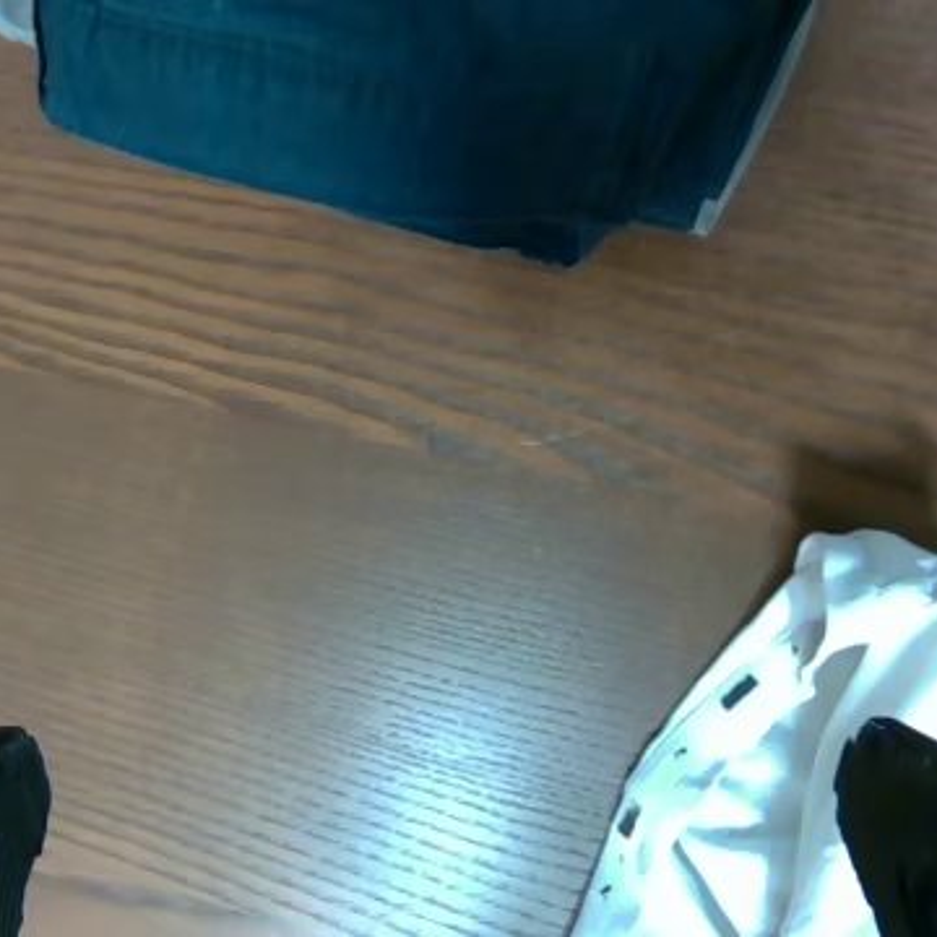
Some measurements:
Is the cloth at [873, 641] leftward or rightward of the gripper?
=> right
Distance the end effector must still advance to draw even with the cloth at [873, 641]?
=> ~11.9 cm
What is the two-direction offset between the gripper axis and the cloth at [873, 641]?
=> right: 12.0 cm, down: 7.4 cm
